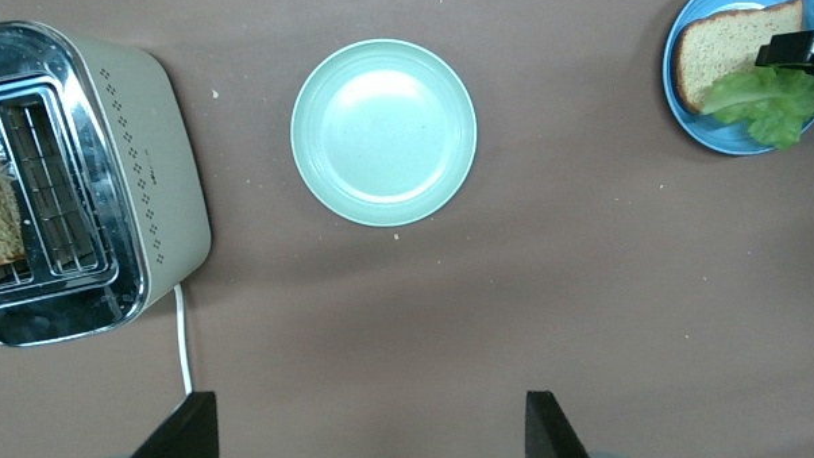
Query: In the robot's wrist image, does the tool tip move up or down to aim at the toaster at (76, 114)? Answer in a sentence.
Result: Shift up, then it points at the toaster at (76, 114).
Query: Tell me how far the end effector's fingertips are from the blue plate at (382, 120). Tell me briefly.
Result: 17 inches in a straight line.
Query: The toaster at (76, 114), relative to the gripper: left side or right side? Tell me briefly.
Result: Easy: left.
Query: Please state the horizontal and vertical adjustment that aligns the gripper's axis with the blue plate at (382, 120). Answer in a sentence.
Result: The in-plane displacement from the gripper axis to the blue plate at (382, 120) amounts to 1 inch to the left and 5 inches up.
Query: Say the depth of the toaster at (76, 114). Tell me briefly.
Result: Maybe 15 inches.
